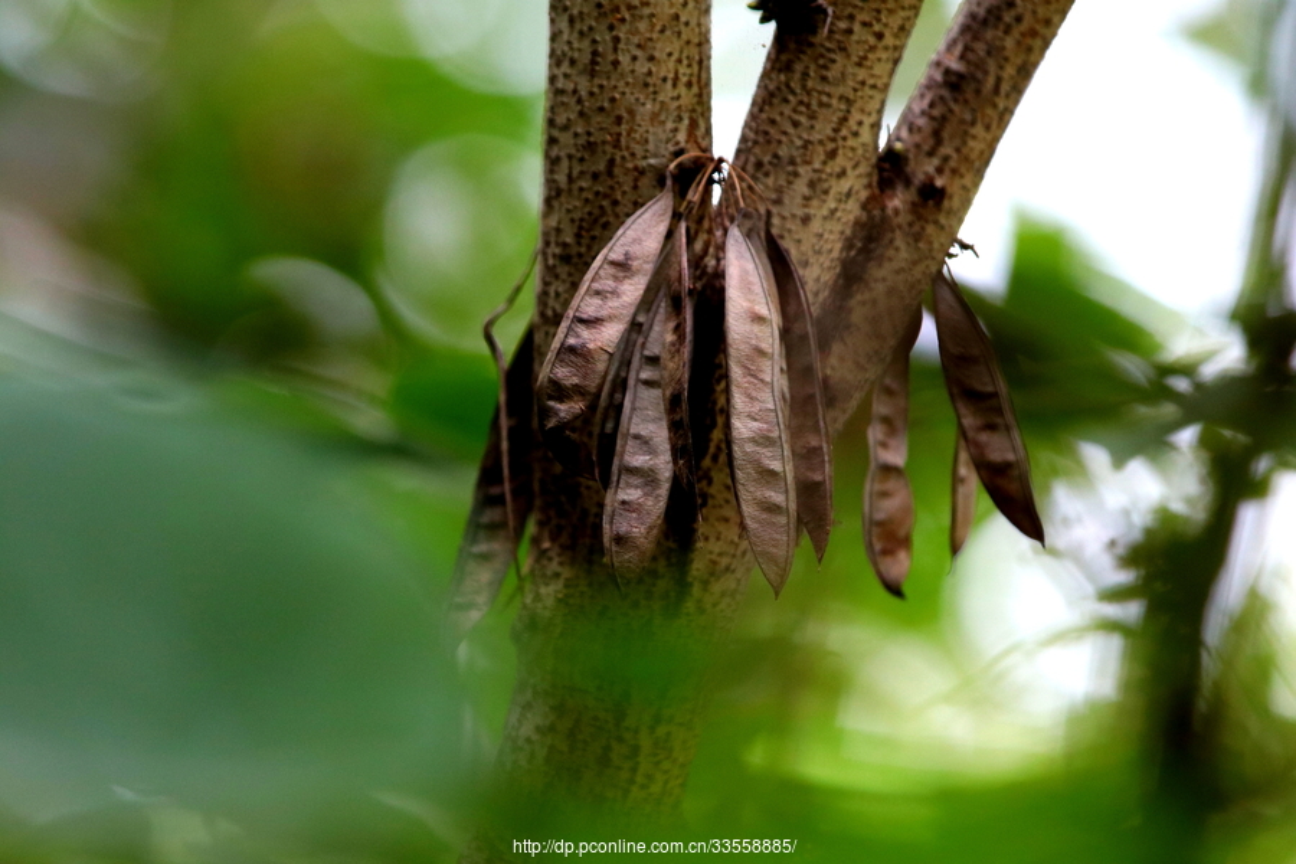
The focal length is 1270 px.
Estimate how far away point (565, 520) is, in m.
0.33
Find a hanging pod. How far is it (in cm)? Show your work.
Location: (759, 398)
Edges: (742, 208), (776, 594)
Size in the image = sqrt((776 - 742)^2 + (594 - 208)^2) = 387 px
Real size ≈ 8.8 cm
Distance = focal length * real size / size in the image = 1270 * 8.8 / 387 = 28.9 cm
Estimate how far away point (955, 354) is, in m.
0.34
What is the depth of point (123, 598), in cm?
17.2
